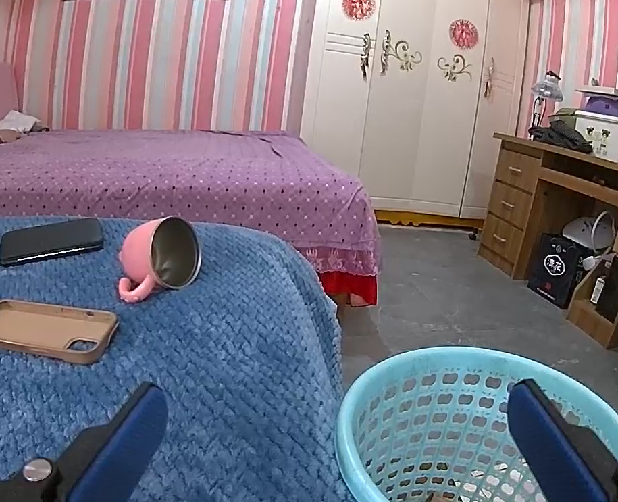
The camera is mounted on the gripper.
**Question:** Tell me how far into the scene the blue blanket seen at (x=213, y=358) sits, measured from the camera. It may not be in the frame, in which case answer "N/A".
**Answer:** 1.1 feet

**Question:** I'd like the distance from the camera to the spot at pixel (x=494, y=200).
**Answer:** 7.4 feet

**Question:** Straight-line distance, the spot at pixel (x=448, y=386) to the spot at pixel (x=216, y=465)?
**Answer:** 0.8 feet

